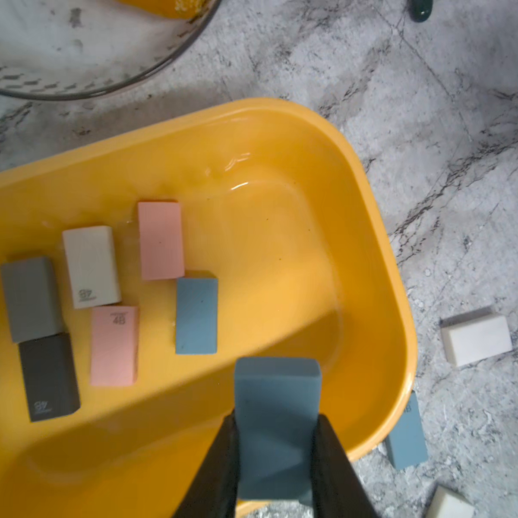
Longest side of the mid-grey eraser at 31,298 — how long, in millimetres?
Looks like 43 millimetres.

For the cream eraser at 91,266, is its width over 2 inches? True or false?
false

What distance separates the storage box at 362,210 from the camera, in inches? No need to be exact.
It's about 5 inches away.

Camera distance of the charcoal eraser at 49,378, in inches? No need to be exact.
7 inches or so.

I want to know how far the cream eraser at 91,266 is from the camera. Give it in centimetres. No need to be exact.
Maybe 17 centimetres.

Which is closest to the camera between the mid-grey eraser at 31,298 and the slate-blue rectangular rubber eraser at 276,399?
It looks like the slate-blue rectangular rubber eraser is nearer.

